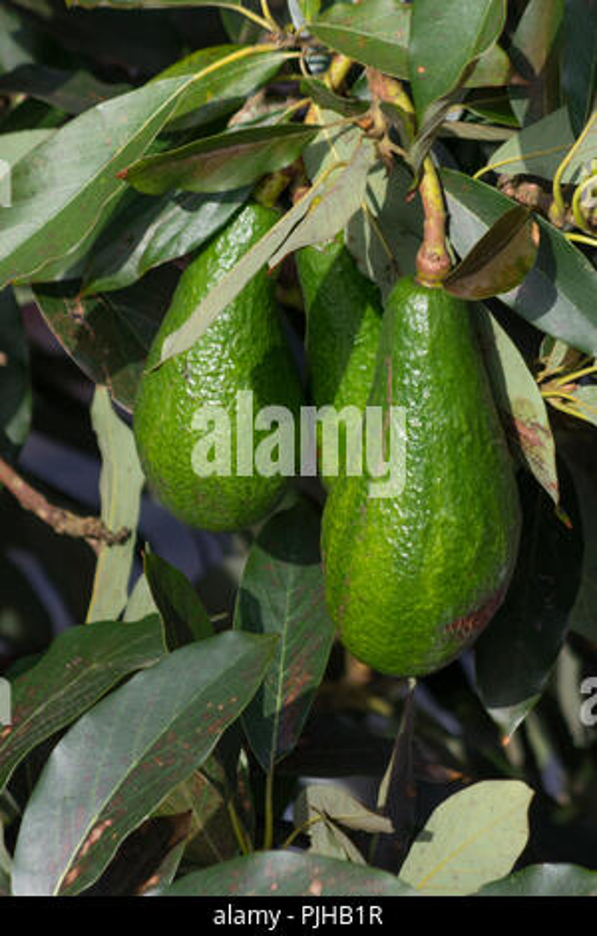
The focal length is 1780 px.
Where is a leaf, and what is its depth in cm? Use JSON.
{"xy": [295, 626], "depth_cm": 68.9}
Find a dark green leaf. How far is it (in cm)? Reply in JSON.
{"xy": [132, 759], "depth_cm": 59.4}
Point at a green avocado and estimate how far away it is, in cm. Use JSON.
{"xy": [430, 506], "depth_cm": 58.2}
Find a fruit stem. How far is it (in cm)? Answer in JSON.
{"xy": [426, 188], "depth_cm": 58.0}
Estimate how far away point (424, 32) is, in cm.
55.7
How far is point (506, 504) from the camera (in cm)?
59.6
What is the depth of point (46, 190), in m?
0.627
